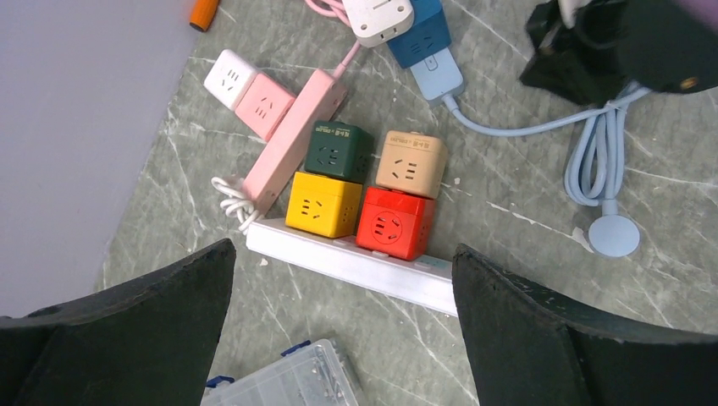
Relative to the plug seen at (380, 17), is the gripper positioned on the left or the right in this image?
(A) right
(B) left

(B)

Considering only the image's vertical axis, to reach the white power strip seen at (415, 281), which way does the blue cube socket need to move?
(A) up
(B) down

(B)

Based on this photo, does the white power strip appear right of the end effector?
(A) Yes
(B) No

(A)

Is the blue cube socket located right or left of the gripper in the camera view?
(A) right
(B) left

(A)

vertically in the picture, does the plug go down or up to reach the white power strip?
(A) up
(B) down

(B)

